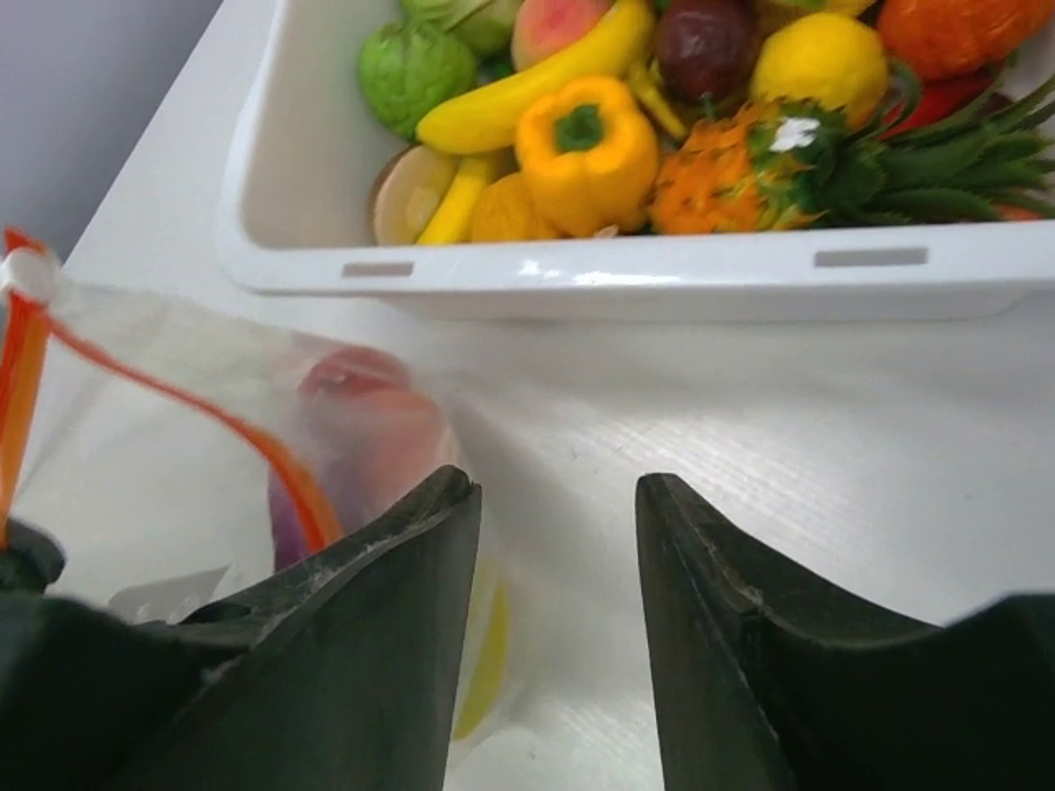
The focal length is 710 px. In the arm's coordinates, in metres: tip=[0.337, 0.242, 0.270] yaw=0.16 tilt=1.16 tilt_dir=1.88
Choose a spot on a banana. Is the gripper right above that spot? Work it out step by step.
Banana: pixel (467, 124)
Going straight down, the gripper lands at: (718, 545)
Gap right in the picture: about -0.121 m
Gap up in the picture: about 0.237 m
Picture right, in the arm's axes = (cos(yaw), sin(yaw)) = (cos(0.16), sin(0.16)) = (0.987, 0.159)
Picture up, in the arm's axes = (-sin(yaw), cos(yaw)) = (-0.159, 0.987)
Move = gap right * picture right + gap up * picture up = -0.121 * (0.987, 0.159) + 0.237 * (-0.159, 0.987) = (-0.157, 0.215) m
Target = tip + move = (0.337, 0.242) + (-0.157, 0.215) = (0.180, 0.457) m
Length of the move = sqrt((-0.157)^2 + 0.215^2) = 0.266 m
Lined up (within 0.02 m)? 0.266 >= 0.02, so no
